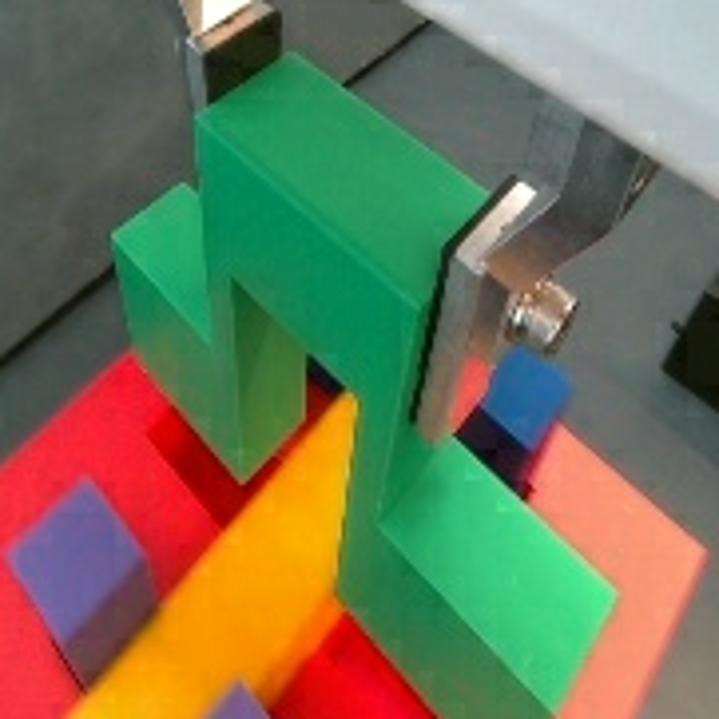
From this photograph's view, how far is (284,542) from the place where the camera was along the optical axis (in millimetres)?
211

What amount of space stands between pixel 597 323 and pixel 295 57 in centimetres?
29.1

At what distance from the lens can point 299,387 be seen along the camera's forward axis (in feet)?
0.683

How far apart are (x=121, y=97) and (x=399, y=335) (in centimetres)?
32.1

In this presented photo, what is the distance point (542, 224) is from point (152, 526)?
0.616 feet

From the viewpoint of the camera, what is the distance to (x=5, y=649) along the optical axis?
208mm

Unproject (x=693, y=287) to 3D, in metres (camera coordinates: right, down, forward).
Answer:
(0.211, -0.033, 0.421)

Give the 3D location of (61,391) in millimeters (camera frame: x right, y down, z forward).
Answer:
(-167, 13, 333)

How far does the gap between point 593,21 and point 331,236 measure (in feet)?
0.216

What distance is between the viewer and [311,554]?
0.688 ft

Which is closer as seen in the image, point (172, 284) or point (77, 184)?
point (172, 284)

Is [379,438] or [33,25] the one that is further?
[33,25]

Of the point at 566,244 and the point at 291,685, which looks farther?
the point at 291,685

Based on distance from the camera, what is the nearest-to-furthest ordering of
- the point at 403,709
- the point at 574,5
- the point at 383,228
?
1. the point at 574,5
2. the point at 383,228
3. the point at 403,709

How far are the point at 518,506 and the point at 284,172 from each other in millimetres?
88

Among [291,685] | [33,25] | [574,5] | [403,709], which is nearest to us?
[574,5]

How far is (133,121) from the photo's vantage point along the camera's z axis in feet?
1.252

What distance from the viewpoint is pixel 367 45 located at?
1.664 feet

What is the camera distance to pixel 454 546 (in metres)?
0.156

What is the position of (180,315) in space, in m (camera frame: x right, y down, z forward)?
(-0.055, -0.010, 0.188)

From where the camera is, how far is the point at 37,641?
0.211 meters

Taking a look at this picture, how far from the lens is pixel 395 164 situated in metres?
0.139

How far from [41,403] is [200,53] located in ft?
0.806
